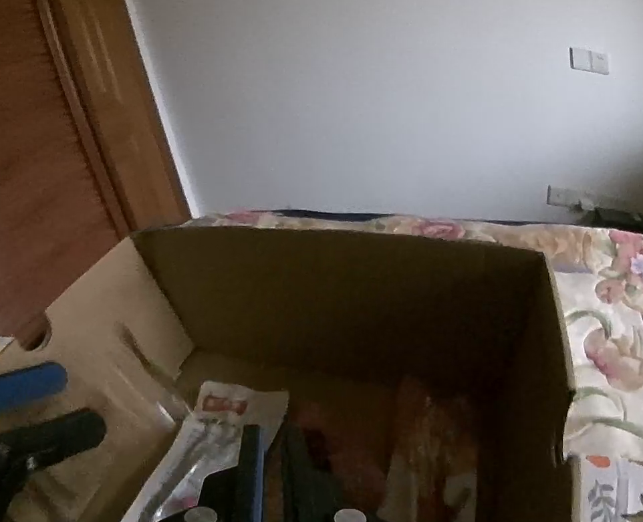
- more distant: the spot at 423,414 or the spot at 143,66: the spot at 143,66
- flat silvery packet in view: yes
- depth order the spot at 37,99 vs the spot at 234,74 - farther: the spot at 234,74
